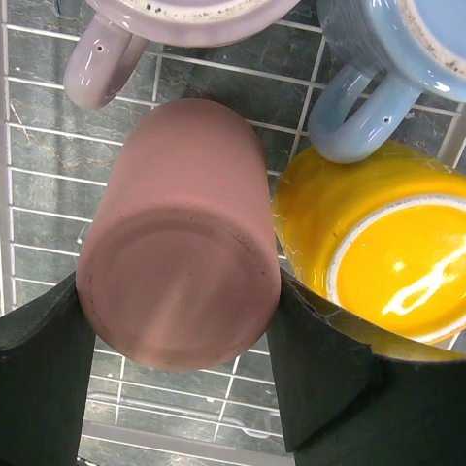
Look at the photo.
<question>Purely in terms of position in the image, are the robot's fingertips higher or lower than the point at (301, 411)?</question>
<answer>Higher.</answer>
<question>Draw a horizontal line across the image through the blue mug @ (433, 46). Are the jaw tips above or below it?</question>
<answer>Below.</answer>
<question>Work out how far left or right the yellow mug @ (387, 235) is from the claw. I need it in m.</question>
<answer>0.080 m right.</answer>
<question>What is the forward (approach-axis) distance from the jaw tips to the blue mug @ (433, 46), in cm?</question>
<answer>4.0 cm.</answer>
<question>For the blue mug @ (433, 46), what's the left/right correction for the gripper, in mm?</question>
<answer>80 mm right.</answer>
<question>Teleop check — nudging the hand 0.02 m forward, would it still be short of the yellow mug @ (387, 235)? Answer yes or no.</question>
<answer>No.</answer>
